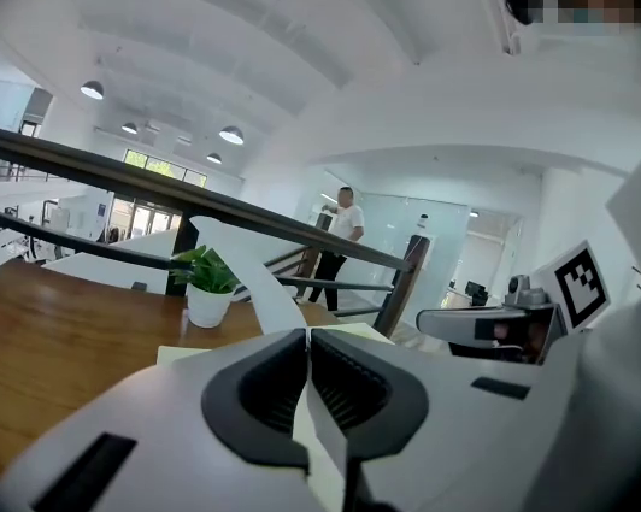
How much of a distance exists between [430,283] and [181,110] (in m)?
6.862

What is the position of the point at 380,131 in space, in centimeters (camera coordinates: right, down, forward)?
(77.1, -153.5, 194.2)

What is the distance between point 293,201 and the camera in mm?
3335

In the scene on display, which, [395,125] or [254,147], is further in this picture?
[254,147]

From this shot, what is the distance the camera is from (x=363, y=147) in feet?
6.907

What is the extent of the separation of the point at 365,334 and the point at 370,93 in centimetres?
318.2

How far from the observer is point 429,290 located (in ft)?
9.836

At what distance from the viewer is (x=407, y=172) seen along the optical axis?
3352 millimetres

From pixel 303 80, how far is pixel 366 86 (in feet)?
3.965

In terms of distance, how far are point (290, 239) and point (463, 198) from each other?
348.4 cm

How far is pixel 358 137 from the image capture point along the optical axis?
2.182 m

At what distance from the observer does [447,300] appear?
4.784 metres

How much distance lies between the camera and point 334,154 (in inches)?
97.68

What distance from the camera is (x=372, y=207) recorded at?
4064mm

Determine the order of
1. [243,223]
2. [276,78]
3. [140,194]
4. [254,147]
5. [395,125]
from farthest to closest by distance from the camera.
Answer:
[254,147] > [276,78] > [395,125] > [243,223] > [140,194]

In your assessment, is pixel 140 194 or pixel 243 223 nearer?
pixel 140 194

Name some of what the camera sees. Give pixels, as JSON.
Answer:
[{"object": "sheet", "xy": [242, 269]}]

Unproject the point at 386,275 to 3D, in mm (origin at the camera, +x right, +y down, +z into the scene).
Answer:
(1270, 379, 3442)
